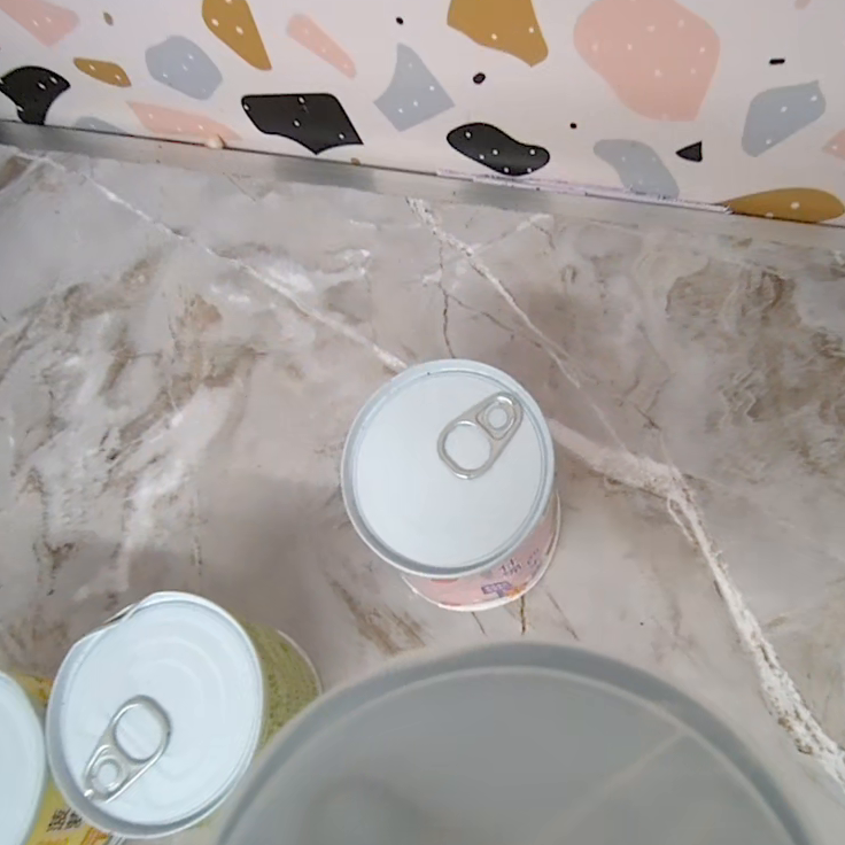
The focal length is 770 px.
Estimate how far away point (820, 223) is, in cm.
37.0
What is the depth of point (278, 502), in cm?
33.8
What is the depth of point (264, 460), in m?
0.344
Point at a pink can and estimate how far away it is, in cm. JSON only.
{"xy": [450, 440], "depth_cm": 27.4}
